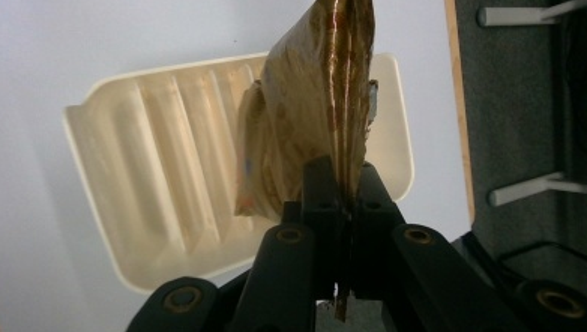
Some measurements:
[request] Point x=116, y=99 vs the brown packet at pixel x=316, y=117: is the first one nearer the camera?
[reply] No.
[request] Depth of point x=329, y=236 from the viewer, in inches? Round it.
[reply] I'd estimate 3 in.
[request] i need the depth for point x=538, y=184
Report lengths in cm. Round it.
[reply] 146 cm from the camera.
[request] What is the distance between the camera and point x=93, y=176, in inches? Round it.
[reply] 8 in or so.
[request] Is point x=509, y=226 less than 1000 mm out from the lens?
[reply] No.
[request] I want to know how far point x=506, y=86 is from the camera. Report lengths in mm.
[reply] The depth is 1370 mm.
